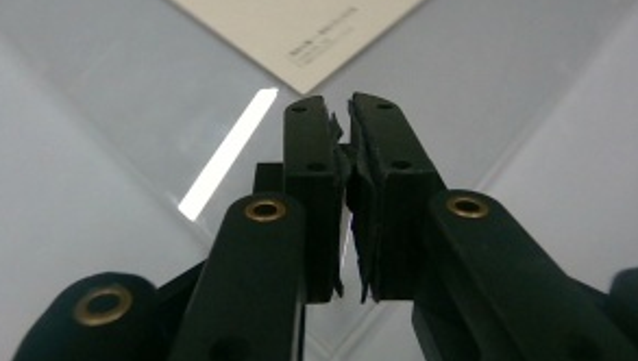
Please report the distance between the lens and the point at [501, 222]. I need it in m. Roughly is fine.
0.08 metres.
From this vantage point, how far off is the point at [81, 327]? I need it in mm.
It's 57 millimetres away.
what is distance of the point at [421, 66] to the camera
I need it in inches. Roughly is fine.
I'd estimate 8 inches.
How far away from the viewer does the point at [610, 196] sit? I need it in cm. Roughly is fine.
About 17 centimetres from the camera.
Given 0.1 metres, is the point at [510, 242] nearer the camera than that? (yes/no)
yes
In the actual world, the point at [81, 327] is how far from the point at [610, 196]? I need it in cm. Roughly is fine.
Close to 17 centimetres.
